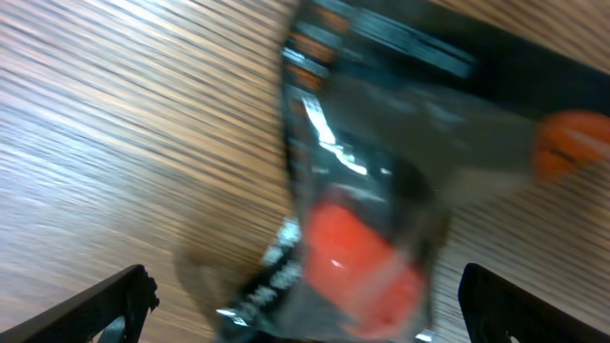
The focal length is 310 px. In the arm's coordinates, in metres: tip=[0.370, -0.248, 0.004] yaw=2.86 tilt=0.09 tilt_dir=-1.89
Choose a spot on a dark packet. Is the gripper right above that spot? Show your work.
Dark packet: pixel (353, 219)
Going straight down, the gripper lands at: (302, 257)
Error right in the picture ≈ 0.014 m
Error up in the picture ≈ 0.022 m
Picture right, in the arm's axes = (cos(yaw), sin(yaw)) = (cos(2.86), sin(2.86)) = (-0.961, 0.278)
Picture up, in the arm's axes = (-sin(yaw), cos(yaw)) = (-0.278, -0.961)
Move = error right × picture right + error up × picture up = 0.014 × (-0.961, 0.278) + 0.022 × (-0.278, -0.961) = (-0.020, -0.017) m
Target = tip + move = (0.370, -0.248) + (-0.020, -0.017) = (0.350, -0.265) m
Distance to move = √((-0.020)² + (-0.017)²) = 0.026 m
Lined up (within 0.02 m)? 0.026 ≥ 0.02, so no
